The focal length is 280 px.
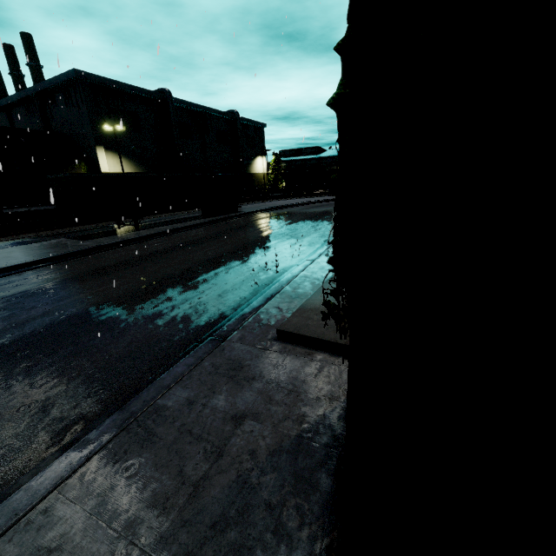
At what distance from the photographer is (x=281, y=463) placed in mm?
2854

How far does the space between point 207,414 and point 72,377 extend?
292 centimetres

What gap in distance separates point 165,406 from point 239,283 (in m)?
5.37

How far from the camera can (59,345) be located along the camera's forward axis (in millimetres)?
5797

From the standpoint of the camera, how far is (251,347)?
4902mm

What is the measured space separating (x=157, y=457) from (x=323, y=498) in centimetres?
177

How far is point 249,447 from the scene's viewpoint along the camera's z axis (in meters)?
3.04

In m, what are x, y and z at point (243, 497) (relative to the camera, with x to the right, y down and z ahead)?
(-0.32, 2.02, 2.56)

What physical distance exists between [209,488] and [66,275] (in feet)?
36.4

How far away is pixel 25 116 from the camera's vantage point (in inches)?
1571

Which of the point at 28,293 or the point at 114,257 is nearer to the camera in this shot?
the point at 28,293

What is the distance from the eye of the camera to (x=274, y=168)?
218ft

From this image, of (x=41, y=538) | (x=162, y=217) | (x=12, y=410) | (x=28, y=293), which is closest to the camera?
(x=41, y=538)

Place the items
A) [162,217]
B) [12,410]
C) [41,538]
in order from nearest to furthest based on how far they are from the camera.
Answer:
[41,538], [12,410], [162,217]

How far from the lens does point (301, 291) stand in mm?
7246

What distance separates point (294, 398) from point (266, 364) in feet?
2.79

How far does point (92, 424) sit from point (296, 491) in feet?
9.40

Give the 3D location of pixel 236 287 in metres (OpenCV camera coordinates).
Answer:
(-1.26, 0.30, 8.47)

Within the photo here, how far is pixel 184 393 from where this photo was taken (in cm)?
389

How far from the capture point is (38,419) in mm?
3922

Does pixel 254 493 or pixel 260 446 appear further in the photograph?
pixel 260 446

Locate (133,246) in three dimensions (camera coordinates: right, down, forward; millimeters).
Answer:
(-8040, -1763, 15453)

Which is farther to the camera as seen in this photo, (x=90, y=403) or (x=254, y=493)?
(x=90, y=403)
